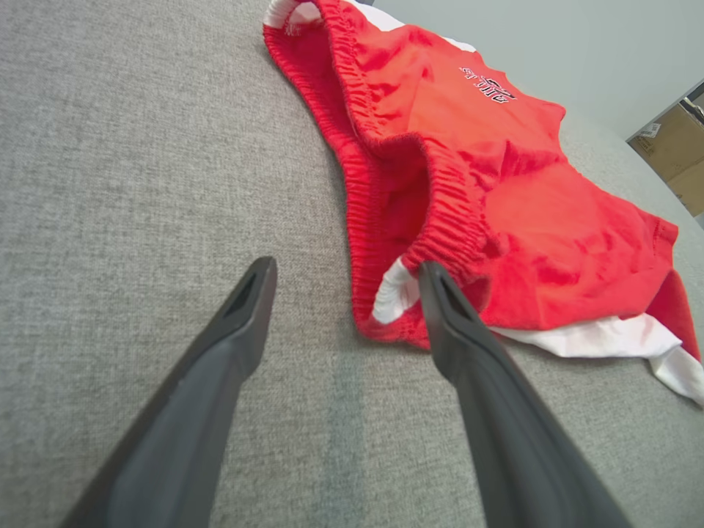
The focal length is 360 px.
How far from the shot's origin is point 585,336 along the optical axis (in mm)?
181

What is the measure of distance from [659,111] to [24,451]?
4.616ft

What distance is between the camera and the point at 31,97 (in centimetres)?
10.9

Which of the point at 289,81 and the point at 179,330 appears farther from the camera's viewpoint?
the point at 289,81

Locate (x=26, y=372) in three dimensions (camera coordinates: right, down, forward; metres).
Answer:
(-0.078, 0.026, 0.080)

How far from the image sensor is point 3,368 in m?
0.078

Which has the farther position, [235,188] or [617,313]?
[617,313]

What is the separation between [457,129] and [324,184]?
11.1cm

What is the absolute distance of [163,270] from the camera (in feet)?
0.347

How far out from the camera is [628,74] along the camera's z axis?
2.843 feet

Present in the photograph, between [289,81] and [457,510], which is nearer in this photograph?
[457,510]

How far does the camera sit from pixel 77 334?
88 mm

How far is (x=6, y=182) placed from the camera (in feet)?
0.311

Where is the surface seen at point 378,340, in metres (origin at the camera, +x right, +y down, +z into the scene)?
(0.009, 0.028, 0.130)

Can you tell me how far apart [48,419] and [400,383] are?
0.102 meters

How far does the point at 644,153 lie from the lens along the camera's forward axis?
1.083 m

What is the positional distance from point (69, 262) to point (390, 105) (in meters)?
0.158
